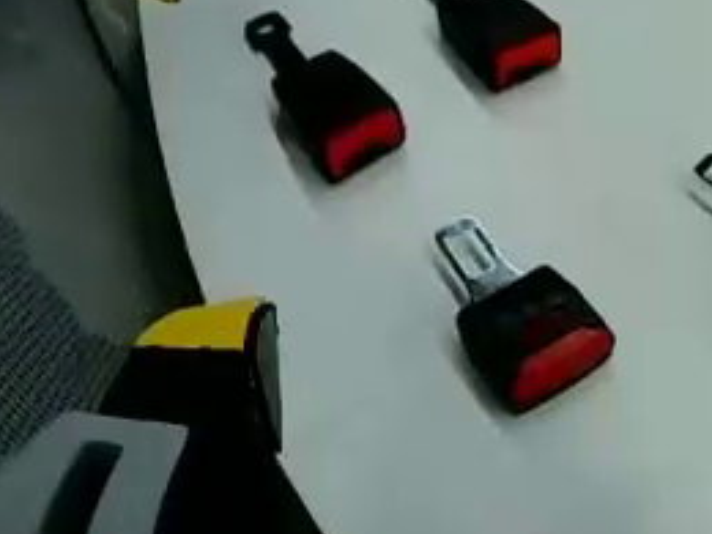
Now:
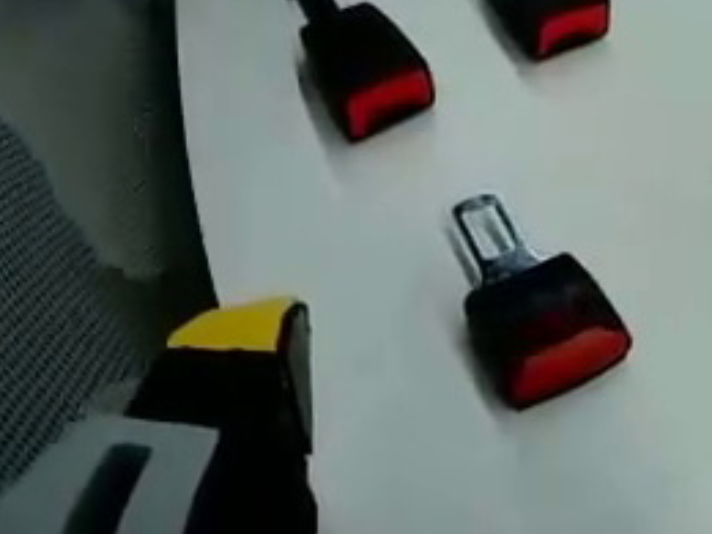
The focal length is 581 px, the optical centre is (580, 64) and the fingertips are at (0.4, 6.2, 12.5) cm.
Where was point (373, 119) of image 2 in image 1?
[350, 160]
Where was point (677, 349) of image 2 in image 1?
[660, 345]
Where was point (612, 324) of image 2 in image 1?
[596, 325]
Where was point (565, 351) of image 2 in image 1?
[555, 355]
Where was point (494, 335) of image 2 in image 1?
[486, 347]
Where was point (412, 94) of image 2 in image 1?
[384, 133]
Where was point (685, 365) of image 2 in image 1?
[669, 360]
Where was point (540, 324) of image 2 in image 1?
[530, 333]
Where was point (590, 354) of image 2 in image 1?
[579, 355]
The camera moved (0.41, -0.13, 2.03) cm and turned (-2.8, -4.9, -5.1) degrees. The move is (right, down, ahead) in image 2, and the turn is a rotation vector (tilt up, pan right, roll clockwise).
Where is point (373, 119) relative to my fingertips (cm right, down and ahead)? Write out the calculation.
Match in image 1: (350, 160)
Lens distortion: too large to triangulate
Estimated depth: about 26.9 cm
Right of the camera: about -10.1 cm
Down from the camera: about 2.6 cm
From the fingertips = (right, down, depth) - fingertips = (-10.1, 2.6, 26.9) - (0.4, 6.2, 12.5) = (-10.5, -3.6, 14.4) cm
Between the fingers? no
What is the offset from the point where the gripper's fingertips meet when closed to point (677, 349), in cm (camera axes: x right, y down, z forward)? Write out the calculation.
Match in image 1: (660, 345)
Lens distortion: significant, but it mostly cancels in the depth
With the camera's turn undone = (660, 345) rotated by (2.8, 4.9, 5.1) degrees = (685, 322)
Parallax in y = 322 - 349 = -27 px
Pixels from centre = 322 - 64 = 258 px
Depth = (focal length * move down - pixels from centre * move ahead) / parallax = (581 * (-0.13) - 258 * 2.03) / (-27) = (-75.53 - 523.74) / (-27) = -599.27 / (-27) = 22.2 cm
Right of the camera: about 4.1 cm
Down from the camera: about 12.0 cm
From the fingertips = (right, down, depth) - fingertips = (4.1, 12.0, 22.2) - (0.4, 6.2, 12.5) = (3.7, 5.8, 9.7) cm
Between the fingers? no
